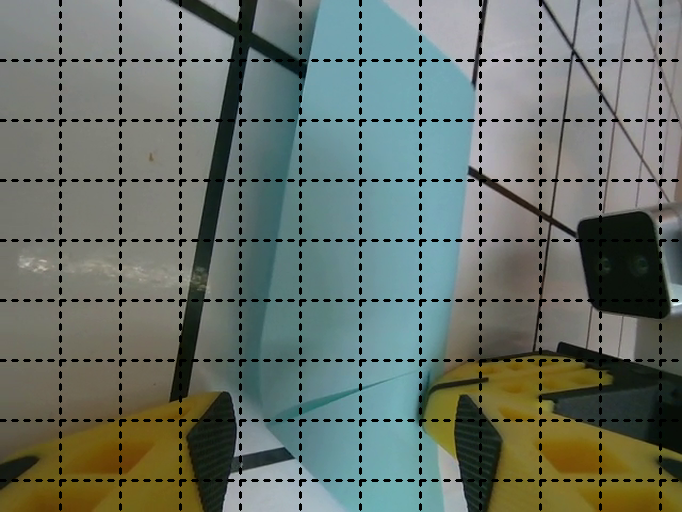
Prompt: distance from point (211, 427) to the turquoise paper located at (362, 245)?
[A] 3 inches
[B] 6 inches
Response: [A] 3 inches

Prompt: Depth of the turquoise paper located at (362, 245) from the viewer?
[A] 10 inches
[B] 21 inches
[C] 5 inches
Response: [C] 5 inches

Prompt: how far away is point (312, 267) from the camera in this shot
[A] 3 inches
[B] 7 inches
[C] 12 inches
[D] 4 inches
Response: [D] 4 inches

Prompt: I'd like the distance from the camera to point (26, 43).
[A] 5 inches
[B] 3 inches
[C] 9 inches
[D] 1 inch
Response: [B] 3 inches

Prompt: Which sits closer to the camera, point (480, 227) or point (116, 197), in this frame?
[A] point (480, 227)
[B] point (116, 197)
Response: [B] point (116, 197)

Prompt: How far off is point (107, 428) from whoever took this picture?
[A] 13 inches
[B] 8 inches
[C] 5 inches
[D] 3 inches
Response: [D] 3 inches

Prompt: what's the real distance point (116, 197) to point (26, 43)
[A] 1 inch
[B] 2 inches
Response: [A] 1 inch

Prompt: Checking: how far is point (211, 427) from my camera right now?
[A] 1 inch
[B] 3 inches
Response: [B] 3 inches

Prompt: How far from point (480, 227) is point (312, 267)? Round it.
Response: 4 inches.

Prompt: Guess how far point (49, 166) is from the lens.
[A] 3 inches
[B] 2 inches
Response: [A] 3 inches

